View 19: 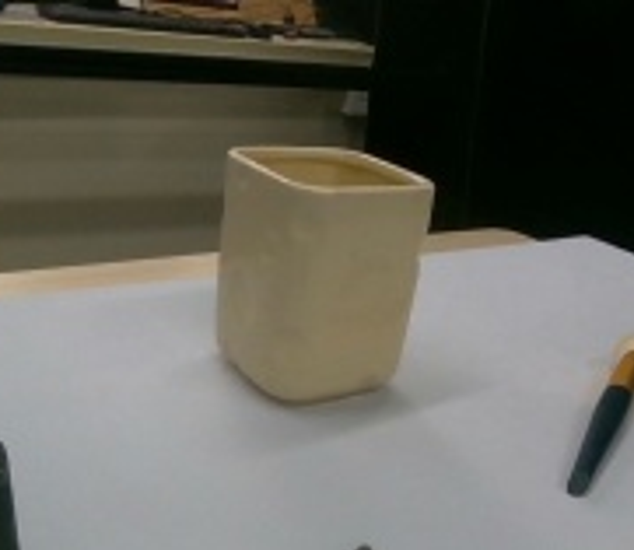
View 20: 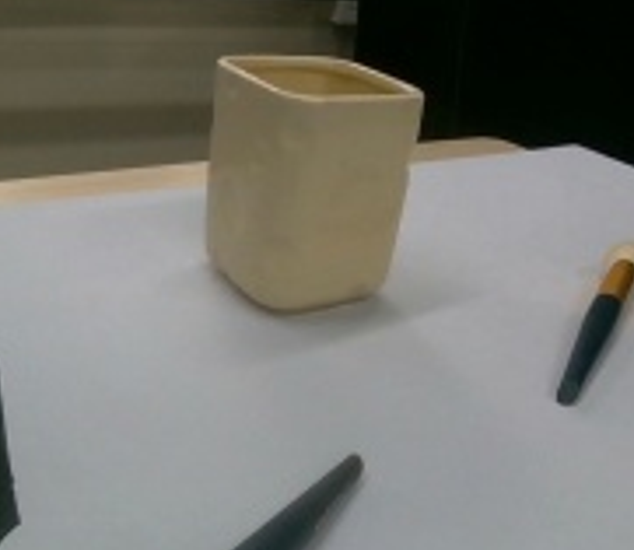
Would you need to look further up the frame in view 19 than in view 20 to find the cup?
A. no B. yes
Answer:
A
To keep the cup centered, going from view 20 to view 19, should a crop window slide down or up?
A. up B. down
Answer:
B
